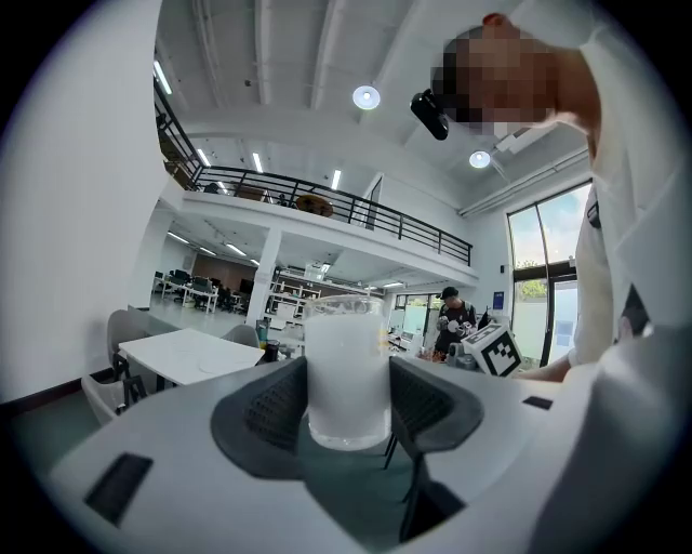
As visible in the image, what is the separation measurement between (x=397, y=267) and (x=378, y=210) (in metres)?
1.759

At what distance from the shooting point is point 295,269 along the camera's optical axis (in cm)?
726.1

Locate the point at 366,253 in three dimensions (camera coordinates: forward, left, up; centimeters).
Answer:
(335.7, -39.4, 50.8)

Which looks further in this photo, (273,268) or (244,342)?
(273,268)

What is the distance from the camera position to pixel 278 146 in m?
4.666

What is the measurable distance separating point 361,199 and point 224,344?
3.698 meters

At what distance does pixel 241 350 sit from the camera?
1.012 metres

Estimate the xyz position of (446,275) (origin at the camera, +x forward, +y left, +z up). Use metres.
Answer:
(3.803, -2.518, 0.072)

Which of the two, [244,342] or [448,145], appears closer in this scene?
[244,342]

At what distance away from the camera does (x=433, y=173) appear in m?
4.206

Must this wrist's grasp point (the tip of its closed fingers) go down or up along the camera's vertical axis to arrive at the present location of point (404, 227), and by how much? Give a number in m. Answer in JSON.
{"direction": "up", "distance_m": 1.330}

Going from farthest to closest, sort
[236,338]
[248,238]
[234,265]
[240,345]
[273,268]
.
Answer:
[234,265], [248,238], [273,268], [236,338], [240,345]

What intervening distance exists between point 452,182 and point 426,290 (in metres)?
4.014

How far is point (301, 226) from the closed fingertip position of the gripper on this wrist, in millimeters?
3232

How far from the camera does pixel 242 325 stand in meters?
1.481

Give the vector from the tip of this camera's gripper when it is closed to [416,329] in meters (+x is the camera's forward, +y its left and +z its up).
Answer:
(5.900, -2.737, -1.968)

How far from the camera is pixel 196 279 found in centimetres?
487.3

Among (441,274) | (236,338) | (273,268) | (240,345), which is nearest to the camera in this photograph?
(240,345)

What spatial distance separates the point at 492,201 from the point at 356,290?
4542mm

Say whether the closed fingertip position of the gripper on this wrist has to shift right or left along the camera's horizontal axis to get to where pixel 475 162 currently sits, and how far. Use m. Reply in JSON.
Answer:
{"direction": "right", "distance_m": 3.030}

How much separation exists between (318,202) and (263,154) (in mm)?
4278

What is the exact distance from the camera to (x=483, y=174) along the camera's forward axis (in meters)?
3.649

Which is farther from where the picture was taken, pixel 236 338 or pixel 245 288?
pixel 245 288

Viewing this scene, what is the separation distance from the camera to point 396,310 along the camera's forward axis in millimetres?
7327

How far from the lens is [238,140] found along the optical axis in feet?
13.338

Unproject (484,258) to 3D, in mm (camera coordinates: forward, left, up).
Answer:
(3911, -3992, 584)

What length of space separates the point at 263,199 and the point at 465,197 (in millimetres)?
6100
